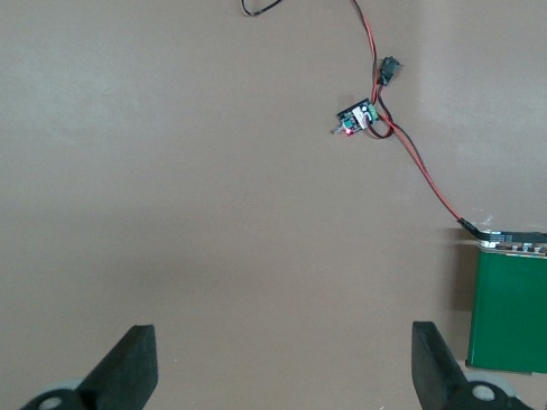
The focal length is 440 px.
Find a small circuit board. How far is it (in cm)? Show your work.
Position in the image: (361, 114)
Edge pixels: (334, 129), (374, 109)
Apparent size = √((374 − 334)² + (129 − 109)²) = 45 px
True size ≈ 6.2 cm
Depth = focal length × true size ÷ apparent size = 440 × 6.2 ÷ 45 = 60.6 cm
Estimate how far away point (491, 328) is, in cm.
55.1
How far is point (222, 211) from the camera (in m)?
0.616
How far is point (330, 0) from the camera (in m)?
0.605
